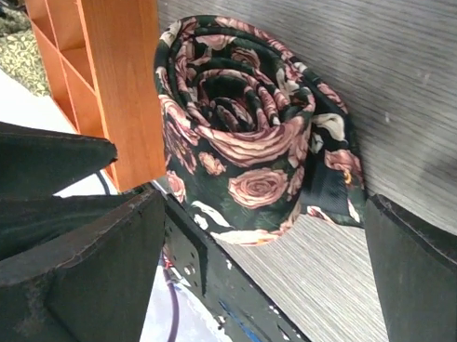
### What depth does the camera see the fabric near [261, 147] at (millimeters)?
146 millimetres

### Would you mind estimating how wide the fabric near [261, 147] is (millimeters)?
77 millimetres

